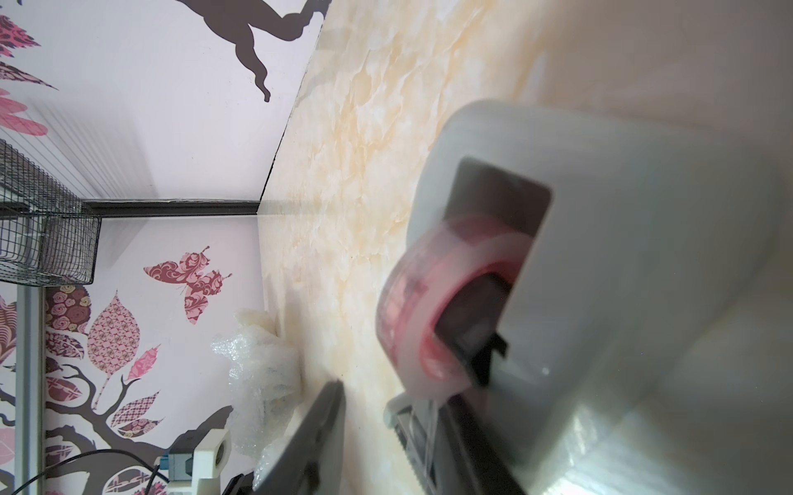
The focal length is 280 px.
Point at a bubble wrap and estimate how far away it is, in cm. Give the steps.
Pixel: (265, 372)
Edges: (231, 394), (300, 382)
Size in the image = sqrt((300 - 231)^2 + (394 - 382)^2) = 70 px
Physical size ≈ 9.3 cm
Distance from the camera = focal length * physical size / size in the image = 280 * 9.3 / 70 = 37.2 cm
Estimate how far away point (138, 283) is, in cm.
68.7
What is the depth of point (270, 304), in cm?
67.9
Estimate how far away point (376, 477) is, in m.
0.221
